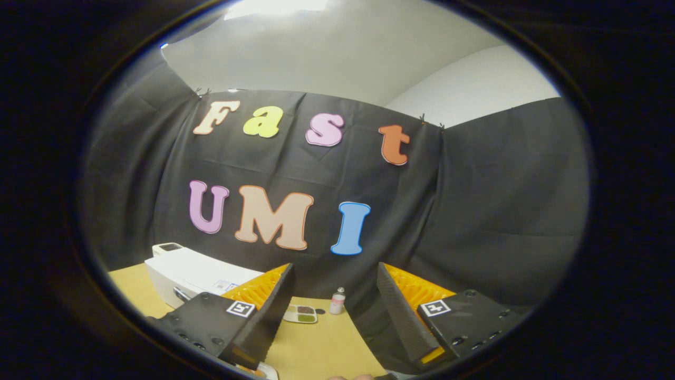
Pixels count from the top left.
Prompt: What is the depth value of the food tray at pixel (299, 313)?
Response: Depth: 56.2 centimetres.

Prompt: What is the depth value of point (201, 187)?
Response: Depth: 70.4 centimetres.

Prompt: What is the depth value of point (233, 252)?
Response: Depth: 69.6 centimetres.

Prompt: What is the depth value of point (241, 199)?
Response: Depth: 73.5 centimetres.

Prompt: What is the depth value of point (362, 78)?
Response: Depth: 169.2 centimetres.

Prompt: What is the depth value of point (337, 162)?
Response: Depth: 81.5 centimetres.

